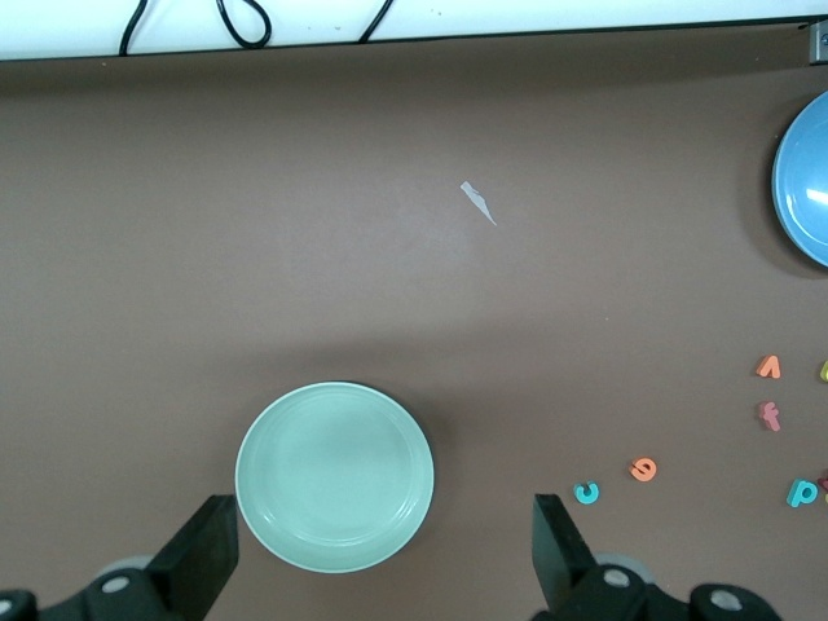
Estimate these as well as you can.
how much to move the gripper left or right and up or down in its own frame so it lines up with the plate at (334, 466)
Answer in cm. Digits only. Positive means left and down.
(7.7, 12.5)
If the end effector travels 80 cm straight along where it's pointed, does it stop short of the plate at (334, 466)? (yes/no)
no
